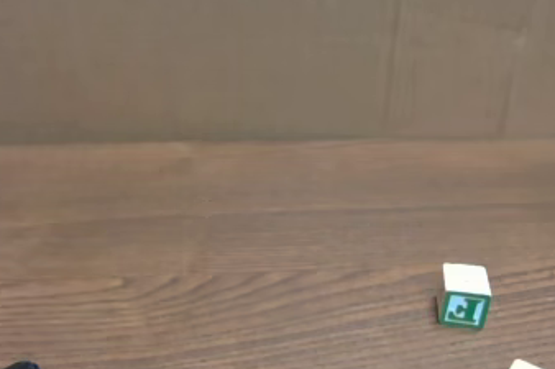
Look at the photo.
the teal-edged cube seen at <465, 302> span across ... 3.1 cm
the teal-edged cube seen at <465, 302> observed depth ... 34.4 cm
